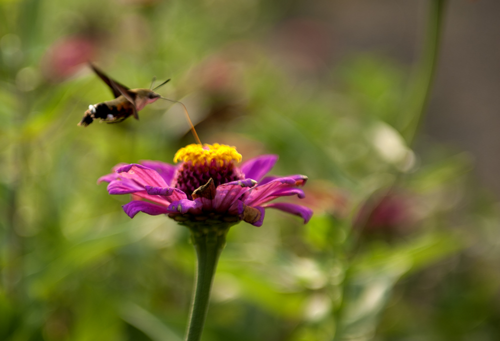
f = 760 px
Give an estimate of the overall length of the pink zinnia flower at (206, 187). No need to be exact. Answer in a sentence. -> Along its longest axis, the pink zinnia flower at (206, 187) measures 0.08 m.
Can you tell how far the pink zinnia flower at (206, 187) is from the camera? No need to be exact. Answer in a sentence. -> Judging by eye, the pink zinnia flower at (206, 187) is 0.27 m from the camera.
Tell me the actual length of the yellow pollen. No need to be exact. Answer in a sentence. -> Measured along its longest side, the yellow pollen is about 0.03 m.
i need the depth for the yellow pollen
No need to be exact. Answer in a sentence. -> The range from the camera to the yellow pollen is 0.30 m.
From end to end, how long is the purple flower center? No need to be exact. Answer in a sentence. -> The object referred to as the purple flower center is roughly 0.03 m long.
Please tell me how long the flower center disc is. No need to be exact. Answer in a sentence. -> The real-world length of the flower center disc comes to approximately 0.03 m.
